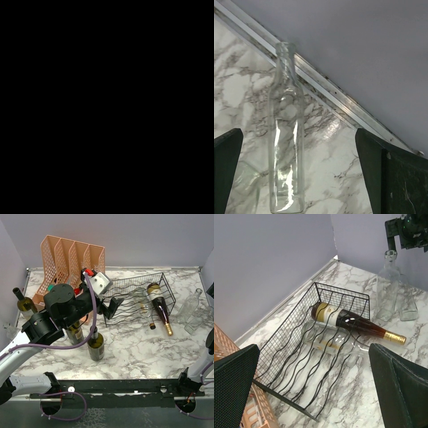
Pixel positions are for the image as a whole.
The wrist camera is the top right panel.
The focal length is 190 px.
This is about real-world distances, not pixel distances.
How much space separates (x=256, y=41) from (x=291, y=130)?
16.0cm

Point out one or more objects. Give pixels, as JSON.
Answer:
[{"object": "standing clear bottle", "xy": [286, 134]}]

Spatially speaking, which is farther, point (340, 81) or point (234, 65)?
point (340, 81)

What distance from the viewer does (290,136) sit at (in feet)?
1.092

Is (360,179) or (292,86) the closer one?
(292,86)

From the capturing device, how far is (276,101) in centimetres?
32.3

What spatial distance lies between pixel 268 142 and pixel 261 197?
0.331ft

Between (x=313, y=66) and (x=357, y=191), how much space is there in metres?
0.247

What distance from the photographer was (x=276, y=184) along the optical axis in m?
0.335

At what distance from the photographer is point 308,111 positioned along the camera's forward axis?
0.335 metres

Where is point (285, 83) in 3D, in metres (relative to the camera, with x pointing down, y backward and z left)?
(-0.039, -0.324, 0.060)

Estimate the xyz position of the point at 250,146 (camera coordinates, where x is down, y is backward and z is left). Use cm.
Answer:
(6.7, -32.1, 12.1)

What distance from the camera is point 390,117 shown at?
350 mm

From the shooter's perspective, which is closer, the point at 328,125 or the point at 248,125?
the point at 248,125

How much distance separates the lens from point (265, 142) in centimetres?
32.5

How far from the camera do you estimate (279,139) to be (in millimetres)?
329

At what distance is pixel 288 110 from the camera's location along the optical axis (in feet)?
1.077

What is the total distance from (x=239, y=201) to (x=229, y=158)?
0.258 metres
